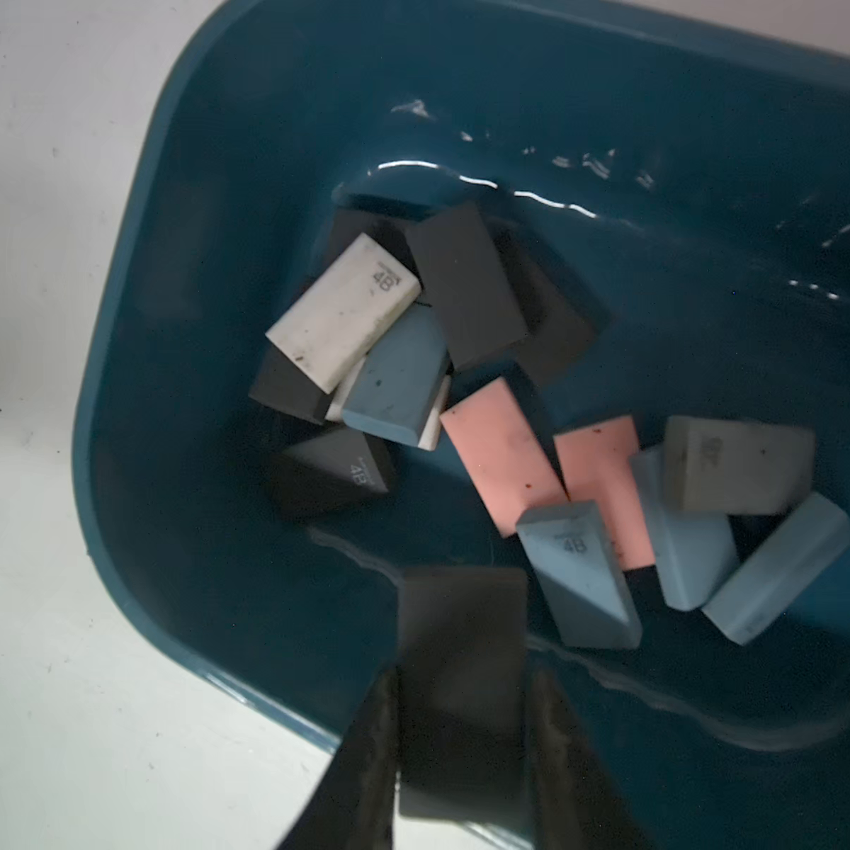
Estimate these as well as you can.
If I put my fingers on the right side of the dark eraser at (463, 278), from the camera's view, are they between the dark eraser at (463, 278) and the blue eraser at (690, 535)?
Answer: Yes
Which way should a wrist camera swing, right or left, to re-center its view from the blue eraser at (690, 535) to the dark eraser at (463, 278)?
Answer: Left
